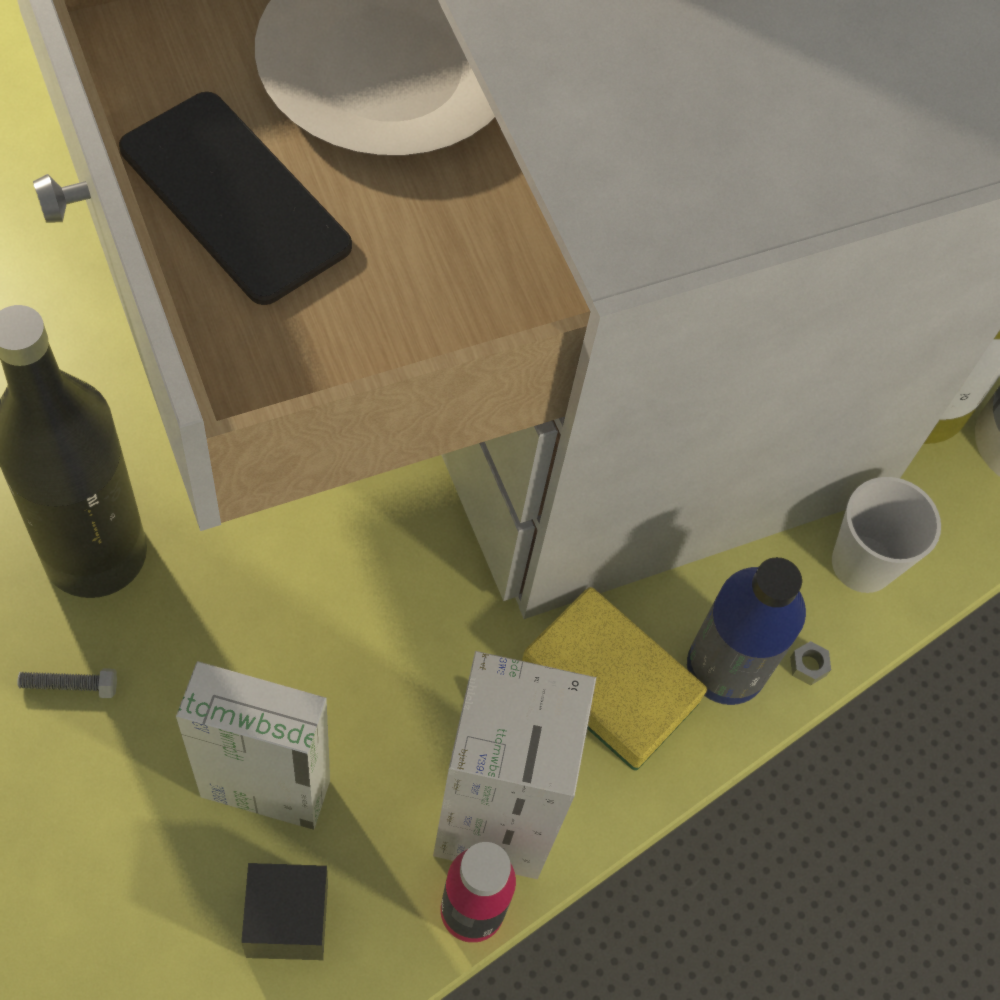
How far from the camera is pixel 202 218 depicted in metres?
0.957

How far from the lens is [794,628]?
41.30 inches

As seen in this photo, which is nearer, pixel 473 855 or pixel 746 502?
pixel 473 855

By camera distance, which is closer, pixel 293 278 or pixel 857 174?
pixel 857 174

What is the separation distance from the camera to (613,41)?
888 millimetres

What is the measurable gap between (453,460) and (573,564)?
13.3 centimetres

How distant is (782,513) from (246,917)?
0.483 metres

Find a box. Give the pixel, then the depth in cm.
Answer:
(514, 760), 90.5 cm

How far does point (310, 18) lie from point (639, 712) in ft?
1.699

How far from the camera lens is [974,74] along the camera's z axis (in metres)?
0.899

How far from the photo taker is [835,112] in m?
0.878

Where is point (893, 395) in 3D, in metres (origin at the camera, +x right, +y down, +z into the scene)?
(0.262, -0.070, 1.055)

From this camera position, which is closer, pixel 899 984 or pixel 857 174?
pixel 857 174

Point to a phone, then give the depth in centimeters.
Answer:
(235, 197), 96.6 centimeters

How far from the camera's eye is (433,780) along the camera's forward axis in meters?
1.105

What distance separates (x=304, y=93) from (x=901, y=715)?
1446 mm

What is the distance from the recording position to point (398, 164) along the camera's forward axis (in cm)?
99.8

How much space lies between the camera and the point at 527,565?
1119mm

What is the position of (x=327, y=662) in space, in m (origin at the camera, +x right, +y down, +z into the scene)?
(-0.124, 0.117, 1.137)
